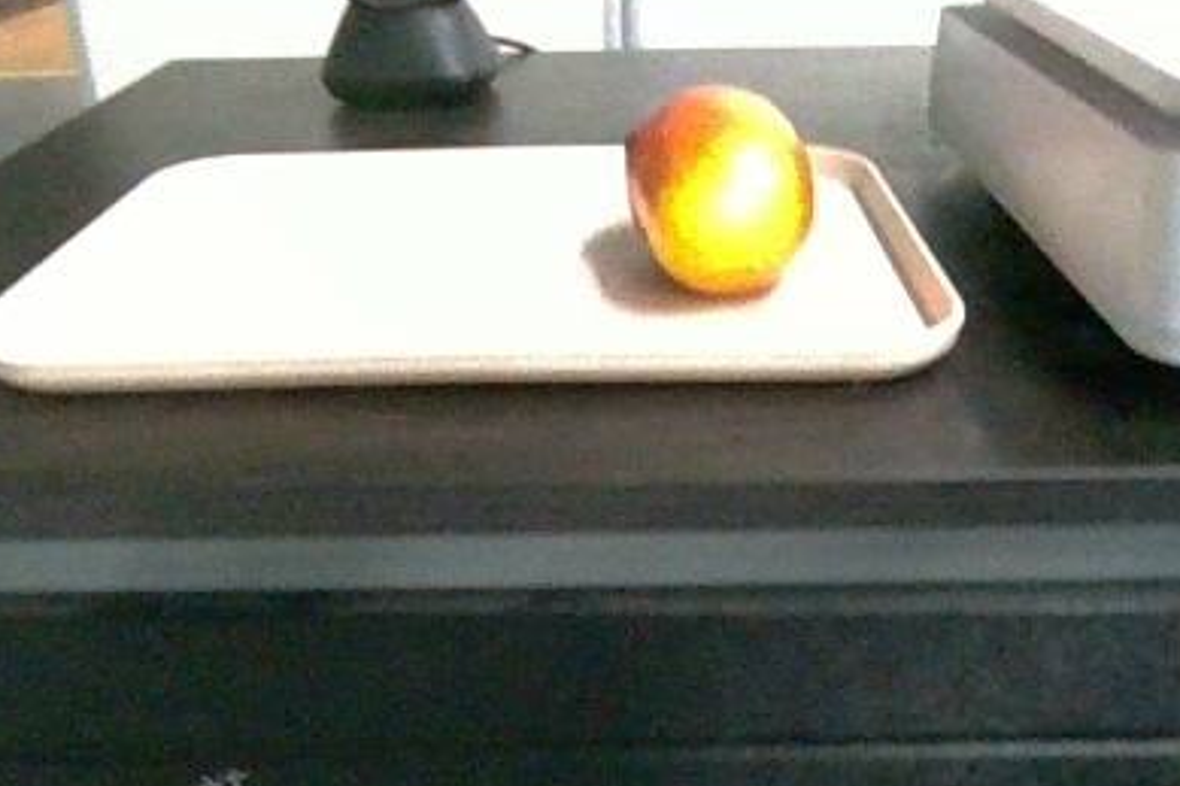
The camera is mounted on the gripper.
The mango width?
I'd say 6.1 cm.
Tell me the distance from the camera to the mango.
About 38.0 cm from the camera.
